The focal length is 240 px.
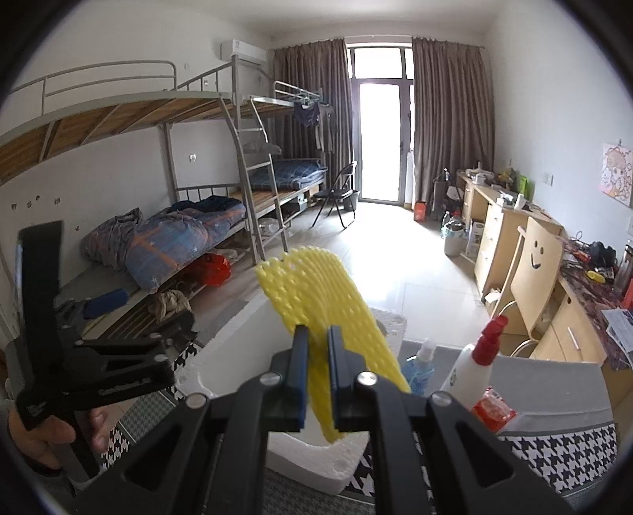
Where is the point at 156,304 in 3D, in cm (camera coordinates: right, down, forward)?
(-108.7, 23.5, 137.0)

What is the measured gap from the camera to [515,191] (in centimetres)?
176.0

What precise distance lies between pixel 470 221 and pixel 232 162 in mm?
2956

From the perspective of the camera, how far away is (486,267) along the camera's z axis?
1486mm

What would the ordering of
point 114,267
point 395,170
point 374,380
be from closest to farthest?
point 374,380 < point 114,267 < point 395,170

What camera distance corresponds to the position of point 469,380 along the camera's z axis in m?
0.197

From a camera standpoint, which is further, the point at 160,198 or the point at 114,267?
the point at 160,198

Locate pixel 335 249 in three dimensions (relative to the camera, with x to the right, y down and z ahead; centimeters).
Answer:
(17.6, -20.0, 234.9)

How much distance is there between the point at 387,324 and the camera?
23.2 centimetres

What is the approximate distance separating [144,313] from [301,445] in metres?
1.754

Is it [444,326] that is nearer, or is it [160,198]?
[444,326]

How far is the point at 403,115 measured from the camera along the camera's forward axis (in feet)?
9.295

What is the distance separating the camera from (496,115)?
207.2cm

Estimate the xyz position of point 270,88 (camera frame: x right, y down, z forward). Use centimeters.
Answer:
(-77.1, -299.1, 313.1)

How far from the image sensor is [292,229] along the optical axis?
2.813 meters

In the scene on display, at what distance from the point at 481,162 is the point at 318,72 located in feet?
8.634

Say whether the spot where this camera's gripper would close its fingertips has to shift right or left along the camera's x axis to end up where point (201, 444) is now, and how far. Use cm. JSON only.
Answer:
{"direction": "left", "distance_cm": 3.3}

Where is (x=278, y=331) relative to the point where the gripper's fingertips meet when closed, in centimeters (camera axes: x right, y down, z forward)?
(-5.1, 4.3, 17.3)

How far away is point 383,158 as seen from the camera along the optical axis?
3283 millimetres

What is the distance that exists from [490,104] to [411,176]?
1726 millimetres

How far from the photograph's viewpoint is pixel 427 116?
2.578 meters

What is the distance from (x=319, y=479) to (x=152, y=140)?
8.592ft

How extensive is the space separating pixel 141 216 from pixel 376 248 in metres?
2.170

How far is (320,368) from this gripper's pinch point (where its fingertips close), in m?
0.023

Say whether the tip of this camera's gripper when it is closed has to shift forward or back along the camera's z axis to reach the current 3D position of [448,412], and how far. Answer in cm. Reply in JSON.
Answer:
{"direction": "back", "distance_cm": 7.5}

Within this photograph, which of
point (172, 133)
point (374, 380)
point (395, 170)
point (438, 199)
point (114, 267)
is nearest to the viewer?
point (374, 380)

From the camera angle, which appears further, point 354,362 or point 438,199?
point 438,199
